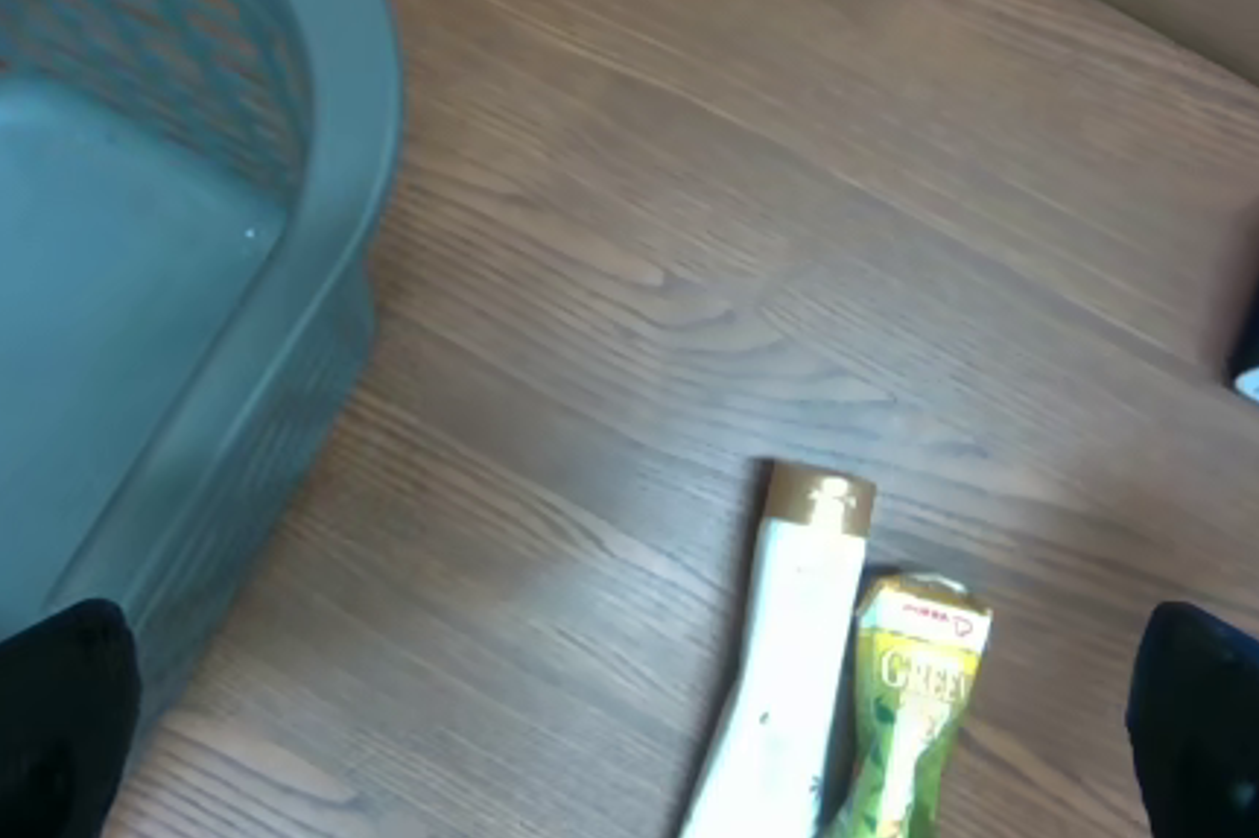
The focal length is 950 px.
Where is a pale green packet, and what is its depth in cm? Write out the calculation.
Position in the image: (921, 623)
Endpoints: (855, 705), (959, 720)
Apparent size = √((959 - 855)² + (720 - 705)²) = 105 px
Actual size ≈ 4.5 cm
Distance = focal length × actual size / apparent size = 950 × 4.5 / 105 = 40.7 cm
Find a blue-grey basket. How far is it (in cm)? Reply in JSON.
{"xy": [129, 217], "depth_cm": 44.8}
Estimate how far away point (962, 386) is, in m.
0.479
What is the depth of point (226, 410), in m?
0.186
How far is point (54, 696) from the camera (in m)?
0.082
